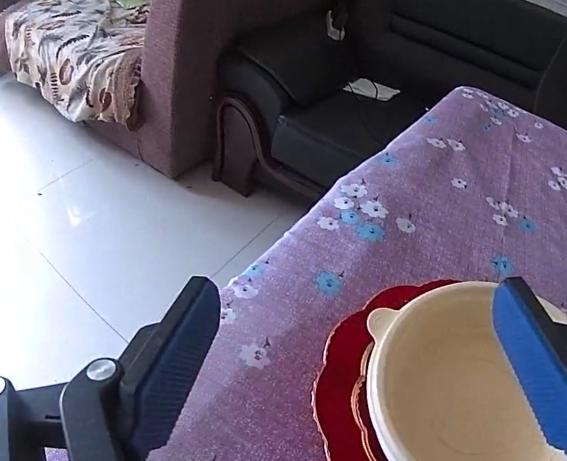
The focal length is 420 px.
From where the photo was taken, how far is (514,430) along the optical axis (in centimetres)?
20.8

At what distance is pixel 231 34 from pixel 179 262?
0.764 m

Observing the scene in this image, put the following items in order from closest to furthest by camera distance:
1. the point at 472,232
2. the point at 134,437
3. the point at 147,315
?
the point at 134,437
the point at 472,232
the point at 147,315

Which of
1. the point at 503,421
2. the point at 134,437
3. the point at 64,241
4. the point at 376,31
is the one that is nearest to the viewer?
the point at 134,437

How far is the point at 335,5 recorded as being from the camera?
155.2 centimetres

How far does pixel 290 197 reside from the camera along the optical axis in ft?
4.982

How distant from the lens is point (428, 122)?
0.574 meters

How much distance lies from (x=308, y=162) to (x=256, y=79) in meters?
0.319

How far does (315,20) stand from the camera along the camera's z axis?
4.941 feet

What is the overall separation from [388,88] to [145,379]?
5.141ft

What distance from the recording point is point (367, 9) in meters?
1.454

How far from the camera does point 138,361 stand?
0.086m

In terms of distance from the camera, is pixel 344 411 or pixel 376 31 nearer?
pixel 344 411

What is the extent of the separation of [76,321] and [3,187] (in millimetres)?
746

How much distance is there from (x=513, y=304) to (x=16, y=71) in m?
2.476

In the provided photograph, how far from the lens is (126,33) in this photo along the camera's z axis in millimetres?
1598

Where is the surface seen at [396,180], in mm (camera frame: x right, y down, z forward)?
(125, -55, 455)

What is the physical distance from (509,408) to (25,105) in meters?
2.323

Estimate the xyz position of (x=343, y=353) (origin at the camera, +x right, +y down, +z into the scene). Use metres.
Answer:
(0.036, 0.079, 0.261)

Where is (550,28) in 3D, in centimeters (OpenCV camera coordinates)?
(96.2, -72.3, 118.2)

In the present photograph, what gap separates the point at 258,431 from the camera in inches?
9.87

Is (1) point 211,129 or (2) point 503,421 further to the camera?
(1) point 211,129

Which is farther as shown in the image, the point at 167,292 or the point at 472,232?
the point at 167,292
